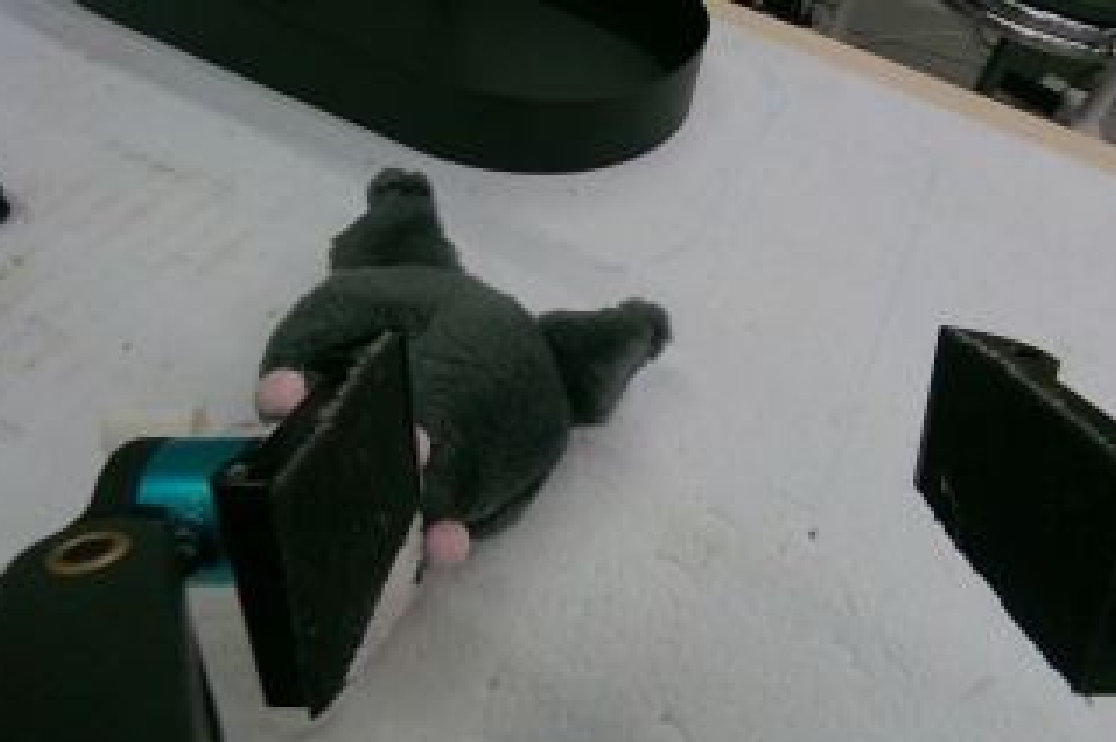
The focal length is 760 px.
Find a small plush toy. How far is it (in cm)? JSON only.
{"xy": [523, 376], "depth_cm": 15.9}
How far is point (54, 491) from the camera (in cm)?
17.5
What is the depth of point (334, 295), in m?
0.156
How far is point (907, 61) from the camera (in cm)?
185.0
